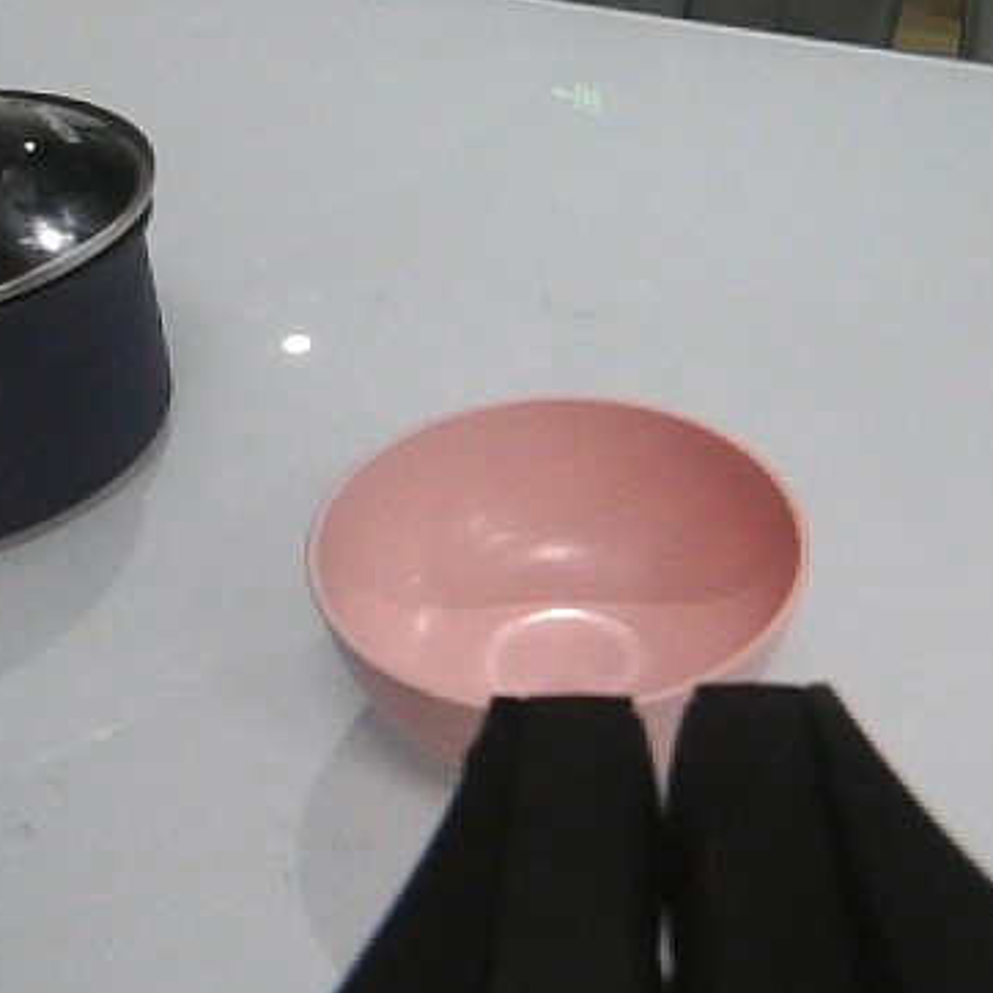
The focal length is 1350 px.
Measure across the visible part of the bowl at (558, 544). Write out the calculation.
Actual size: about 12.8 cm
Edges: (311, 578), (802, 578)
Size in the image = 802 - 311 = 491 px
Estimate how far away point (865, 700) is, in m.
0.398
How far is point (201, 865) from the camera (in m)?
0.346
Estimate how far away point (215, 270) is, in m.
0.605
